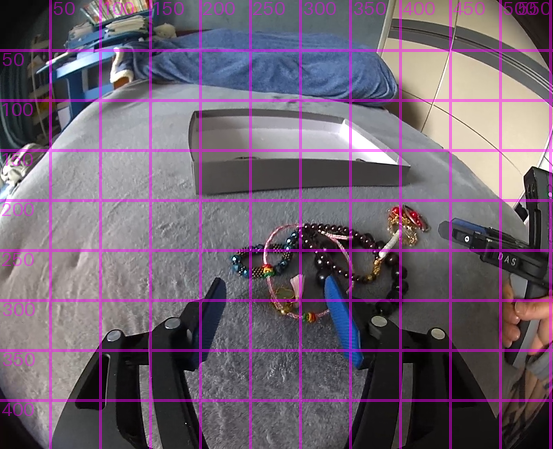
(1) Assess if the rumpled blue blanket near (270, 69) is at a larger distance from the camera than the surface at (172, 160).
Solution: Yes.
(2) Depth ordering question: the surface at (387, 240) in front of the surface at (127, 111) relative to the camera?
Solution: Yes.
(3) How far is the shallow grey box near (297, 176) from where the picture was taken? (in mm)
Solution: 210
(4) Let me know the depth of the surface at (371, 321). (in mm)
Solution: 72
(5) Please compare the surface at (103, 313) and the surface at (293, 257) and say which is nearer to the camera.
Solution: surface at (103, 313)
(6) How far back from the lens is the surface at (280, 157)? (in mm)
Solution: 271
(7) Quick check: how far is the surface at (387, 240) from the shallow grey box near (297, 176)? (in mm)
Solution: 111
